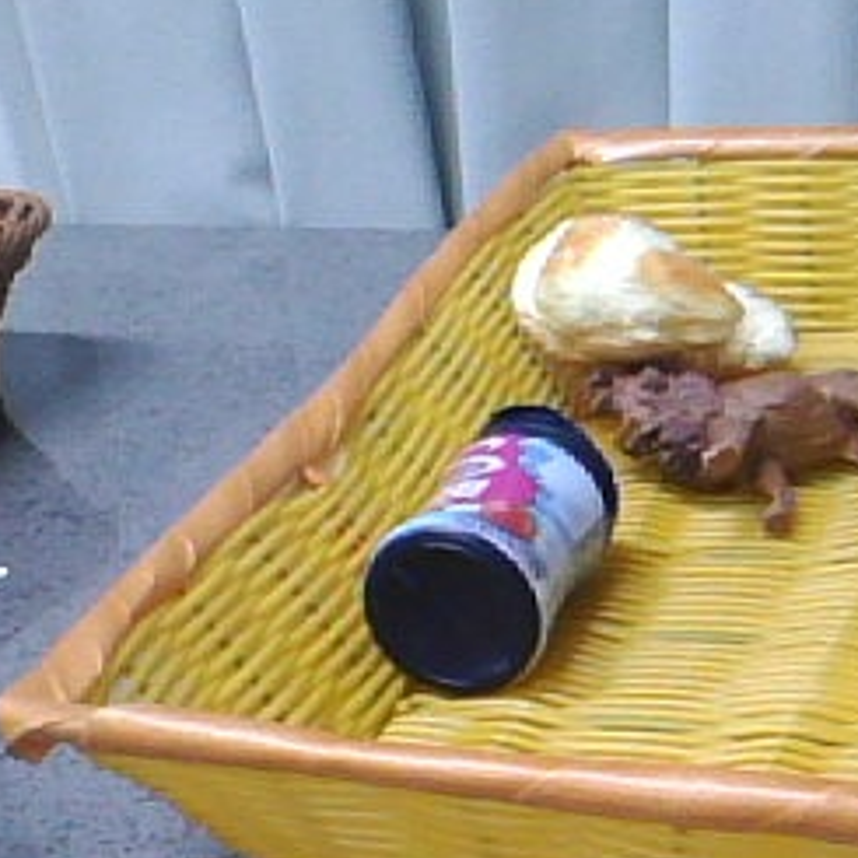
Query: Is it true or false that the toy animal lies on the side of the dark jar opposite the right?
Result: false
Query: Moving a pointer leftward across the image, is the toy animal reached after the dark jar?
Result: no
